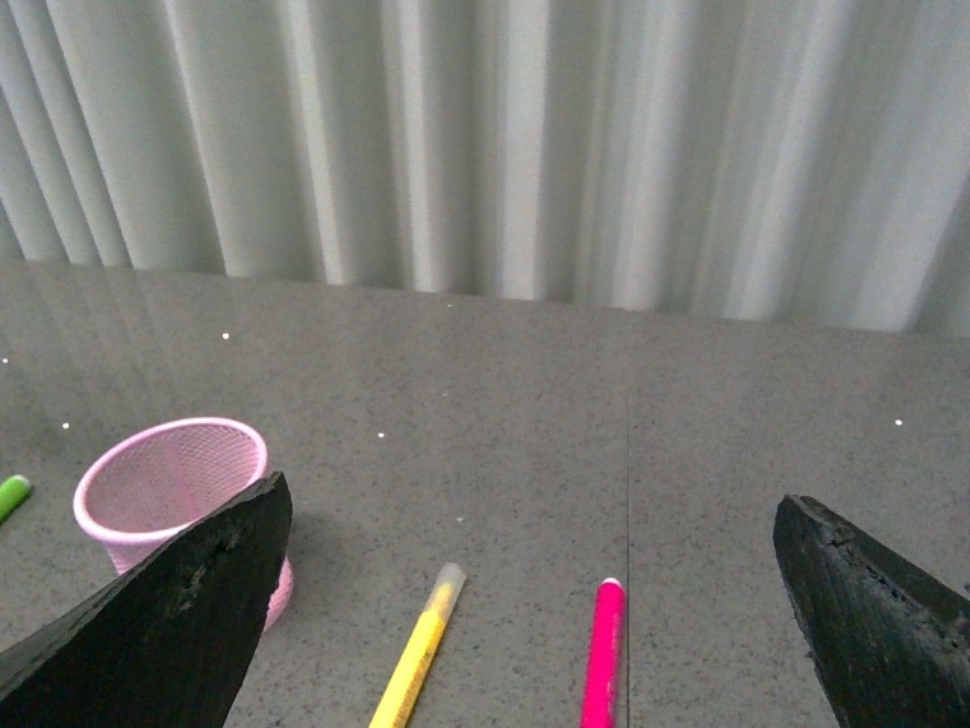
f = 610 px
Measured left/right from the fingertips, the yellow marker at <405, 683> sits 47 millimeters to the left.
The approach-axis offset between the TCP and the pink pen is 154 millimeters.
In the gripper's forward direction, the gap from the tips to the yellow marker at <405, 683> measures 102 millimeters.
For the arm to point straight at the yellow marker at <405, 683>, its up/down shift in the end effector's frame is 210 millimeters down.
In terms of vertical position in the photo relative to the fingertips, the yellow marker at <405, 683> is further down.
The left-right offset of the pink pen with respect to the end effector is 63 millimeters to the right.
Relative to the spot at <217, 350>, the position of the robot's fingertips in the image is lower.
